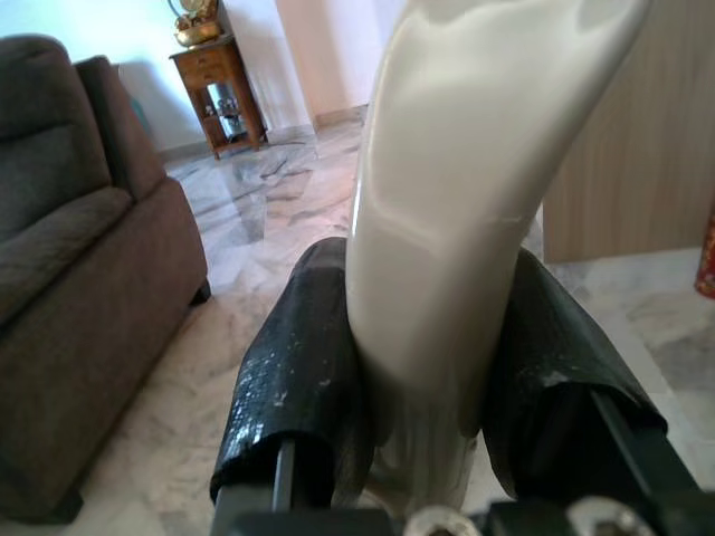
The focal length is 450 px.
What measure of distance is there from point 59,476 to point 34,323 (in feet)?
1.09

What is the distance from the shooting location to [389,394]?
0.06m

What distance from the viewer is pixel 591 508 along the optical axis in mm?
74

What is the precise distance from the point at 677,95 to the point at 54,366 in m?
1.49

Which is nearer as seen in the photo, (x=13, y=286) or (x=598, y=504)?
(x=598, y=504)

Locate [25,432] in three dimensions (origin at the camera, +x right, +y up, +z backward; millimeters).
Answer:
(-658, -337, -886)

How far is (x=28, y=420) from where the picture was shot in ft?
2.91

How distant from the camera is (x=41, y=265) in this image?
94.6 cm

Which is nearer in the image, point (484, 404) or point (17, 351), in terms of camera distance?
point (484, 404)

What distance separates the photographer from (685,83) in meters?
1.01

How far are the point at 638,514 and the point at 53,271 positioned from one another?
3.704ft

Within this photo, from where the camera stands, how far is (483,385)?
0.217 feet

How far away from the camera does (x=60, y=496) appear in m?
0.96

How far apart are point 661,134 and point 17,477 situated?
1591 mm

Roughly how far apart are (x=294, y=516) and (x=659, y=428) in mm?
64

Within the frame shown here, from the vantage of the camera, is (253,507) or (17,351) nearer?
(253,507)

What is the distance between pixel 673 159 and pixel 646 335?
442 millimetres

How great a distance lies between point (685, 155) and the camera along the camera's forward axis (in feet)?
3.62

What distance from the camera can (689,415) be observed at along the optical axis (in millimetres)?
892

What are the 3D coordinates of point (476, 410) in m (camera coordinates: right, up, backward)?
(0.018, -0.023, -0.069)

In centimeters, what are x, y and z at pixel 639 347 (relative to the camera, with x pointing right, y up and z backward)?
(63.7, -19.7, -102.6)
